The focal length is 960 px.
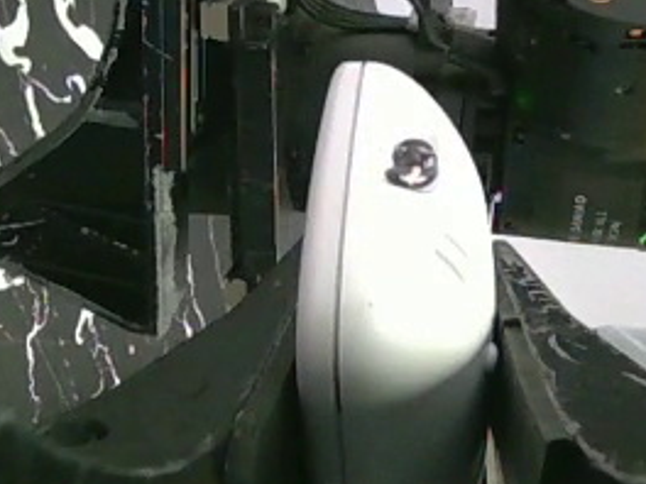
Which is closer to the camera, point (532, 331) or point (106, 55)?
point (532, 331)

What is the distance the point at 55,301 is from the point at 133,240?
0.300 ft

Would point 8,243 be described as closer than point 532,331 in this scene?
No

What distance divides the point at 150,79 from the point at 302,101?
37 millimetres

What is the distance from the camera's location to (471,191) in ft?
0.325

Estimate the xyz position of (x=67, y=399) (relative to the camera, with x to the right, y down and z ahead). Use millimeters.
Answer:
(-88, 54, 351)

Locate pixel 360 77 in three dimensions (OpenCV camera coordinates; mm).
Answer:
(4, -19, 107)

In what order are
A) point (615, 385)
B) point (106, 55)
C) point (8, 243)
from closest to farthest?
point (615, 385) < point (106, 55) < point (8, 243)

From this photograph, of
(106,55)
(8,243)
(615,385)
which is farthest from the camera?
(8,243)

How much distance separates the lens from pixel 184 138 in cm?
24.1

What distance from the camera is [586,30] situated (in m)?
0.168

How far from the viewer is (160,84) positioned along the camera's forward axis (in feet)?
0.770

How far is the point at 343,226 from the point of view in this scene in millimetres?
93

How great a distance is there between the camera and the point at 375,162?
0.320 ft

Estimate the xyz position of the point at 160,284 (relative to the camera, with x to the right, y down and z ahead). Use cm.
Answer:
(-4.4, 1.1, 27.1)

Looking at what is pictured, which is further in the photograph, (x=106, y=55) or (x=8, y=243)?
(x=8, y=243)

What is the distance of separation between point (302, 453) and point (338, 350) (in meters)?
0.019

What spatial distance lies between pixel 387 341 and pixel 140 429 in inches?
0.91

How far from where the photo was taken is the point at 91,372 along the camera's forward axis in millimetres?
364

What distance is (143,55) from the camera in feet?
0.766

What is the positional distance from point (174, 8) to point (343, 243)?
146mm

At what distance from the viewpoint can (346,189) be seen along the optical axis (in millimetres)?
96

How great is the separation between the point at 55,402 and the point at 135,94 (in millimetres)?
142
